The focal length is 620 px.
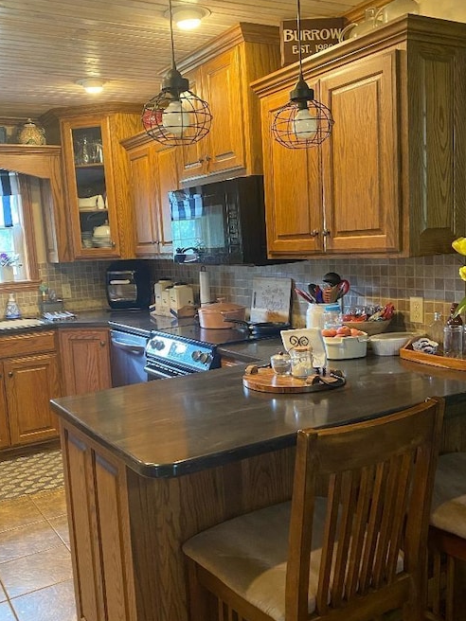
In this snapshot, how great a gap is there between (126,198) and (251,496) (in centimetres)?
322

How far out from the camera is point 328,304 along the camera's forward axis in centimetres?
292

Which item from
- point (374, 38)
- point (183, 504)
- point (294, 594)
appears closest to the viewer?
point (294, 594)

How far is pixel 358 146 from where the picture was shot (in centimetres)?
252

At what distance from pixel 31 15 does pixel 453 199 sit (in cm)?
199

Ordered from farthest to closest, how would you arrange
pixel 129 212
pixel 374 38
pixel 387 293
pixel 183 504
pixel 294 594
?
pixel 129 212 → pixel 387 293 → pixel 374 38 → pixel 183 504 → pixel 294 594

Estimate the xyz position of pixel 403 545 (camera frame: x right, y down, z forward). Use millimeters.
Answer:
(442, 613, 1591)

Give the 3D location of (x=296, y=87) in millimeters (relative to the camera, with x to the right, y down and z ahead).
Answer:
(206, -719, 2021)

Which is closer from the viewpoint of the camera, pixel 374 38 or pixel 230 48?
pixel 374 38

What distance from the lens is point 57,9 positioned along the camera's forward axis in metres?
2.72

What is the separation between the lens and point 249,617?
1483mm

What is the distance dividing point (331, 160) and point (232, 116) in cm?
78

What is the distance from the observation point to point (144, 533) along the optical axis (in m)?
1.69

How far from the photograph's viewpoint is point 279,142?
2.71 metres

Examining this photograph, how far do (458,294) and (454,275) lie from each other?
9 cm

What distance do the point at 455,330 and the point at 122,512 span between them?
1.42 meters

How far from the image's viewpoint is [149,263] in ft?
16.9

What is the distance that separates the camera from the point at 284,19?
9.94 ft

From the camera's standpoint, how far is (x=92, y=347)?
4451mm

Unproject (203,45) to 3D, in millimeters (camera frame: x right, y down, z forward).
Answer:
(-158, -1398, 3313)

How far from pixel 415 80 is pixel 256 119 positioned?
0.98 metres

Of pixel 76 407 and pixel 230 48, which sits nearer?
pixel 76 407
